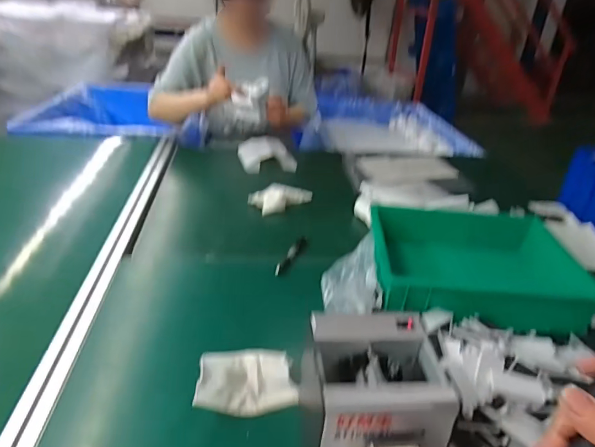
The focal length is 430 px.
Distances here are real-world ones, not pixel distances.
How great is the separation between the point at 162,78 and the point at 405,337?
1.113 metres

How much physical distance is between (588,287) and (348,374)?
44.9 cm

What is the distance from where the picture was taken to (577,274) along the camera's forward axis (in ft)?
2.305

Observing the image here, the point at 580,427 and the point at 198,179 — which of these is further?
the point at 198,179

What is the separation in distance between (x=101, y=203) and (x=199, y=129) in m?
1.549

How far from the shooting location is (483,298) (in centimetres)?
66.8

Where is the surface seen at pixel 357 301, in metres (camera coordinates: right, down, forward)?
(0.093, 0.120, 0.669)

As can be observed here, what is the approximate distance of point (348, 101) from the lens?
76.80 inches

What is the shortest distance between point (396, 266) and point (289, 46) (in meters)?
0.812

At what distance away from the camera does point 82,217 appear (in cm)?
268.1

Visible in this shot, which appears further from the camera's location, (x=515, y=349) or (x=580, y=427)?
(x=515, y=349)

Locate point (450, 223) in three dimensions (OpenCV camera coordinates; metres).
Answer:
(0.306, -0.001, 0.862)

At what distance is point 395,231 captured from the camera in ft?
2.904

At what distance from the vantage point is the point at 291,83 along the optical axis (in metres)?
1.384

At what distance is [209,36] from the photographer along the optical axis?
4.227ft

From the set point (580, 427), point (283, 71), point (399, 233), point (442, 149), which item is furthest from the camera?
point (442, 149)

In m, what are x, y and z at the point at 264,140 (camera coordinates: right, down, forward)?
(-0.094, -0.232, 1.218)

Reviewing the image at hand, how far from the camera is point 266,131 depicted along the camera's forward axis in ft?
4.503

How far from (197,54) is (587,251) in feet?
3.698

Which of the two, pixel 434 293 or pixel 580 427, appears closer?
pixel 580 427

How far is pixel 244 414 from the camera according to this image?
0.515 meters

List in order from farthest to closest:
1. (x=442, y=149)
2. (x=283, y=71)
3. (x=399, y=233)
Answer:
(x=442, y=149), (x=283, y=71), (x=399, y=233)

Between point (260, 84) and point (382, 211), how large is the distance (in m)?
0.450
